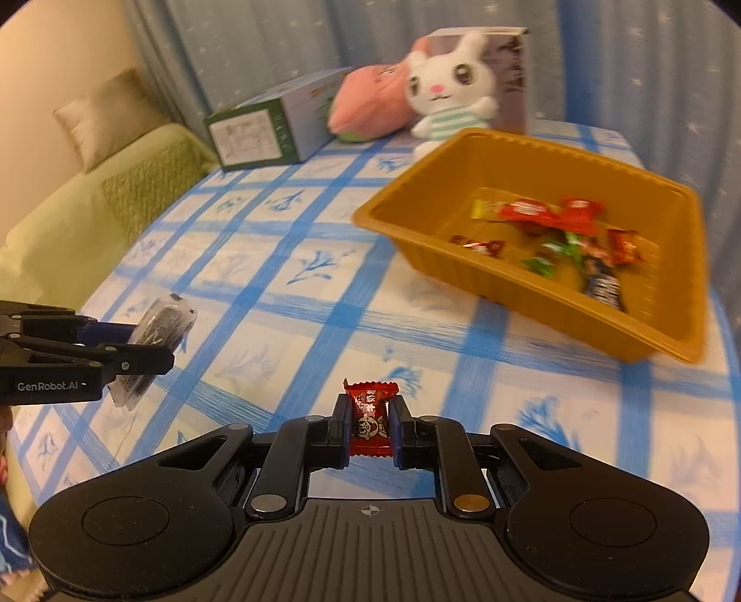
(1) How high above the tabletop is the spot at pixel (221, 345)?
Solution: 0 millimeters
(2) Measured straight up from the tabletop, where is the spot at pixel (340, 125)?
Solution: 57 millimeters
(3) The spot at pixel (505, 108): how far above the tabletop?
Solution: 67 millimeters
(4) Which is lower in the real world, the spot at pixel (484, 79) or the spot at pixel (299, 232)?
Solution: the spot at pixel (299, 232)
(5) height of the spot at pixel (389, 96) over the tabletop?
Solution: 80 millimeters
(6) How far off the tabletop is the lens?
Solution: 213 millimeters
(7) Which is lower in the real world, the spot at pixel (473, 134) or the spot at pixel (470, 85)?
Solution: the spot at pixel (473, 134)
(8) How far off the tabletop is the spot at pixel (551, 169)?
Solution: 47 millimeters
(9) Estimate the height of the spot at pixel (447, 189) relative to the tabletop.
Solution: 32 millimeters
